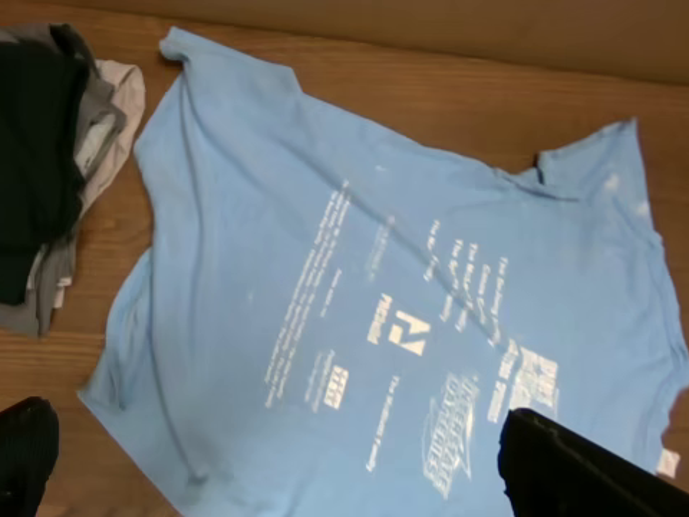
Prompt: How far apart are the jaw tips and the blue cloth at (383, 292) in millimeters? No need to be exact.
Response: around 442 mm

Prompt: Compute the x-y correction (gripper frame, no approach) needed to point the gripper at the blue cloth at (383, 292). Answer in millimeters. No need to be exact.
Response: right: 114 mm and down: 190 mm

